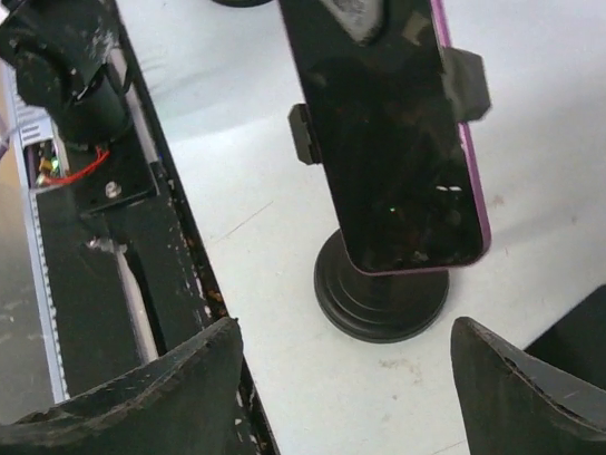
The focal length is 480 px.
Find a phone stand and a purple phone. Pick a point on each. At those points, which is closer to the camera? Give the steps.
Phone stand: pixel (380, 299), depth ≈ 38.5 cm
Purple phone: pixel (393, 145), depth ≈ 19.6 cm
Depths: 19.6 < 38.5
Closer to the camera: purple phone
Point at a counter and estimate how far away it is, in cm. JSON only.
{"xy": [560, 134], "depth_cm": 49.3}
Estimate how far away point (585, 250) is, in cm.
42.6
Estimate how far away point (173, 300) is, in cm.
40.0
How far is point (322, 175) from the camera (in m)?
0.47
